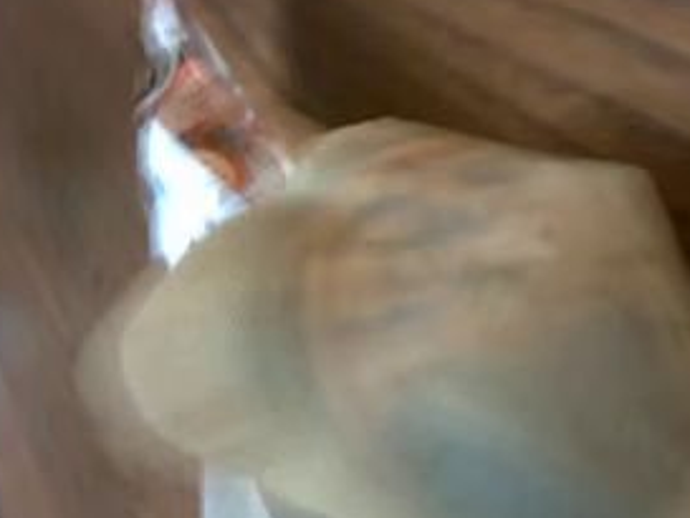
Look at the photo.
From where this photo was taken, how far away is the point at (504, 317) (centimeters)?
9.3
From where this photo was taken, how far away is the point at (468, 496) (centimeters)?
8.8
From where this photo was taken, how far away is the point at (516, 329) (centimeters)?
9.2
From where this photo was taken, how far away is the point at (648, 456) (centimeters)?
8.5
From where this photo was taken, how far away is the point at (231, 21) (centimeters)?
17.3
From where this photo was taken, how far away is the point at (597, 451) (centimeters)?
8.6
